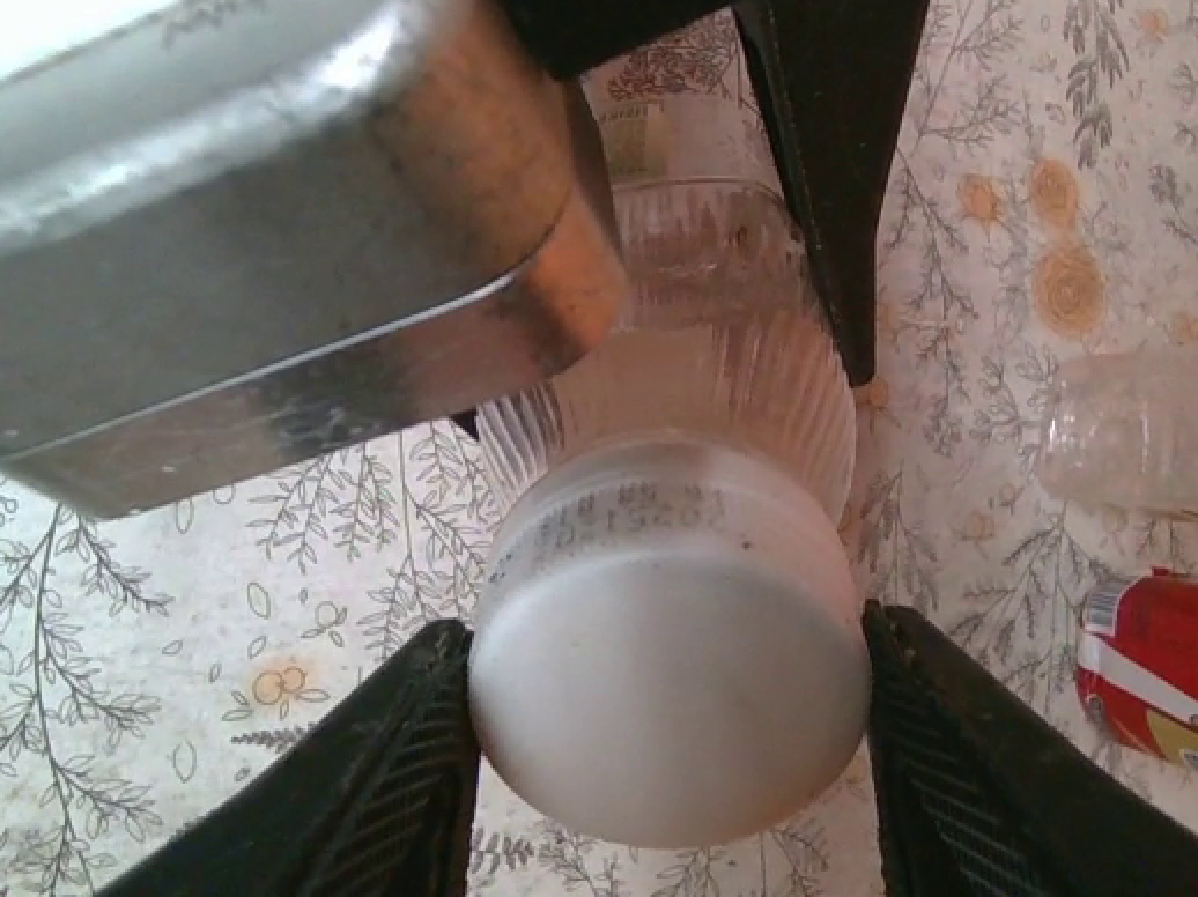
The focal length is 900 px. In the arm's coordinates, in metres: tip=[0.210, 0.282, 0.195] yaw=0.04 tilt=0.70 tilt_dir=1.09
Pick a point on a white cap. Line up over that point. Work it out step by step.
White cap: pixel (671, 655)
Going straight down, the gripper lands at: (669, 651)
Offset right in the picture ≈ -0.007 m
Offset up in the picture ≈ 0.003 m
Picture right, in the arm's axes = (cos(yaw), sin(yaw)) = (cos(0.04), sin(0.04)) = (0.999, 0.040)
Picture up, in the arm's axes = (-sin(yaw), cos(yaw)) = (-0.040, 0.999)
Move = offset right * picture right + offset up * picture up = -0.007 * (0.999, 0.040) + 0.003 * (-0.040, 0.999) = (-0.007, 0.003) m
Goal = tip + move = (0.210, 0.282) + (-0.007, 0.003) = (0.203, 0.285) m
Length of the move = sqrt((-0.007)^2 + 0.003^2) = 0.008 m
Lined up to begin with (within 0.02 m)? 0.008 < 0.02, so yes
